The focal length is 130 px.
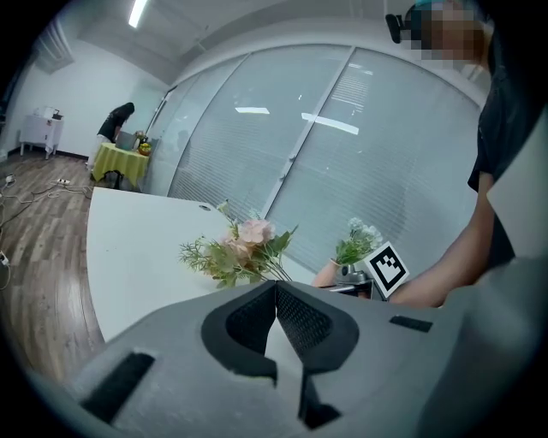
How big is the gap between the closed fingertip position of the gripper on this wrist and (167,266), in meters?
0.262

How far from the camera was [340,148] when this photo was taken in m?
0.523

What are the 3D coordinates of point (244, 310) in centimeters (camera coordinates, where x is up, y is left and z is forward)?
(-5.6, 1.8, 6.7)

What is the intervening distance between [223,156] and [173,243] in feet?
2.338

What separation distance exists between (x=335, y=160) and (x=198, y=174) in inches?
37.53

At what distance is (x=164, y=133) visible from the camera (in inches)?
53.10

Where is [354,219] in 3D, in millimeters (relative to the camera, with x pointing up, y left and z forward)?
(-4, -242, 352)

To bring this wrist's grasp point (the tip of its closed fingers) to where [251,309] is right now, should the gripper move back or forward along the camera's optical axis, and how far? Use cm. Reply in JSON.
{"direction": "back", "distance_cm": 3.7}

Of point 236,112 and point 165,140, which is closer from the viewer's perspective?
point 236,112

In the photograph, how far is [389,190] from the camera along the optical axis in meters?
0.440

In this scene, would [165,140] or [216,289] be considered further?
[165,140]

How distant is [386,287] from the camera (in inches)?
5.23

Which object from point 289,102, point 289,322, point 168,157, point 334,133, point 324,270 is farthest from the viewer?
point 168,157

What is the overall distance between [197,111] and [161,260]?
5.145ft

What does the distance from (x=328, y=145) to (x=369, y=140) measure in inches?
7.93

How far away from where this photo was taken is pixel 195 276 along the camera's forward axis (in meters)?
0.240

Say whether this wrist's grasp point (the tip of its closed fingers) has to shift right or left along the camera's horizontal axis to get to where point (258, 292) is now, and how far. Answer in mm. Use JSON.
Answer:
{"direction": "left", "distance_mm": 20}

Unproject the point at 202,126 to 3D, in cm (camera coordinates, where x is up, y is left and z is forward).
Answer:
(84.1, 65.4, 94.0)

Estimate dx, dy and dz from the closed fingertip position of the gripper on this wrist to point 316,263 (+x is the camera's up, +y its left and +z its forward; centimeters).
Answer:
(-15.4, -18.3, 44.1)

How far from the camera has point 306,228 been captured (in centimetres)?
57.5

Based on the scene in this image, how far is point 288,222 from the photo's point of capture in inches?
23.99

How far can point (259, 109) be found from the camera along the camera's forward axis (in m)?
0.705

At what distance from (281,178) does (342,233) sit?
1.248 ft

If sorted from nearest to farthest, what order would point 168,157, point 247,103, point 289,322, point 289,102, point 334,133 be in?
point 289,322 → point 334,133 → point 289,102 → point 247,103 → point 168,157

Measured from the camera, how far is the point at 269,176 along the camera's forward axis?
0.655 metres

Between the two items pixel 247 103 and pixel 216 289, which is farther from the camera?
pixel 247 103

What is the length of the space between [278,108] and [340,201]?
2.194 feet
